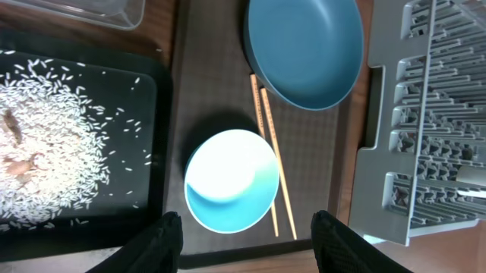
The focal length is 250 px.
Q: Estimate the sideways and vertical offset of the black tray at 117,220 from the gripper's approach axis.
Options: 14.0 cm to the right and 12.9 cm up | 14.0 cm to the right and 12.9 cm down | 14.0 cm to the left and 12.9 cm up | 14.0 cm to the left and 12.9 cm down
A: 14.0 cm to the left and 12.9 cm down
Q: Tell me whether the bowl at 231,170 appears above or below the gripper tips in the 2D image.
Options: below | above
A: above
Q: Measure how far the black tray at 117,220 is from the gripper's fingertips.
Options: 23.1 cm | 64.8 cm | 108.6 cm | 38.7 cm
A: 23.1 cm
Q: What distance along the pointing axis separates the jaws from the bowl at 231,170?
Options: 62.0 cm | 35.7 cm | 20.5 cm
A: 20.5 cm
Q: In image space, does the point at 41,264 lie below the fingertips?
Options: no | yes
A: yes
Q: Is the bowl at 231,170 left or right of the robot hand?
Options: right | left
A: left
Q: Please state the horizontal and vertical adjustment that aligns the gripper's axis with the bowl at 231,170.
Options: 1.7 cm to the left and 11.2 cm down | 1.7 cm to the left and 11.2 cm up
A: 1.7 cm to the left and 11.2 cm down
